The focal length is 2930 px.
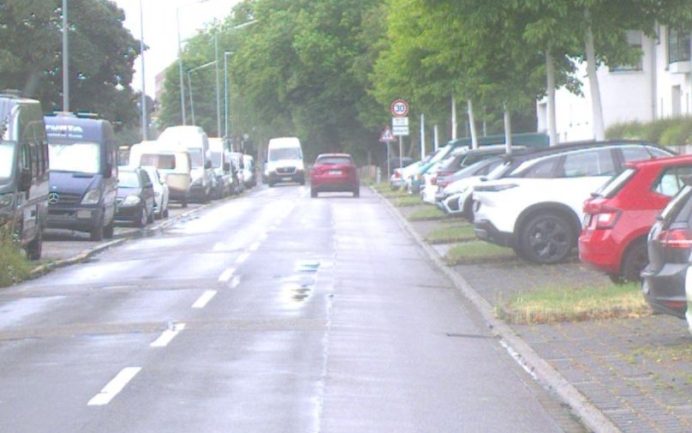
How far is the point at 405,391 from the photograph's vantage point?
65.2 feet

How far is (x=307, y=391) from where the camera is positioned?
65.2ft

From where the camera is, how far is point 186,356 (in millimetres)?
23723

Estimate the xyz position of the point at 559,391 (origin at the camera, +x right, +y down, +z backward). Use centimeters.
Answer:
(151, 123, -2072)

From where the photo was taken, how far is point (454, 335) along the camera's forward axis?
89.4 ft

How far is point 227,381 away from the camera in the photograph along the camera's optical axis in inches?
811

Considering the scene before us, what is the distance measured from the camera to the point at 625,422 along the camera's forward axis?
18.0 m

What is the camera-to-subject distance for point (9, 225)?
39689 millimetres

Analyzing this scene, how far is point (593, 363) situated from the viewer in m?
23.1

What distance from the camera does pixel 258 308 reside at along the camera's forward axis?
1228 inches
